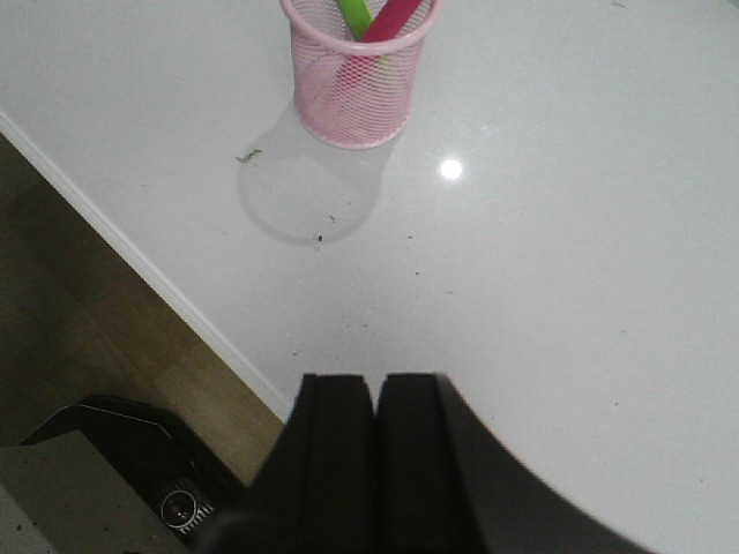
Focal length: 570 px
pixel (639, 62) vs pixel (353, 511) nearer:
Pixel (353, 511).
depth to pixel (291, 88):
0.396 m.
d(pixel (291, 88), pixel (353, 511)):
0.358 m.
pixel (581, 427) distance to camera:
0.326 m.
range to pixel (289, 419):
0.099 m.
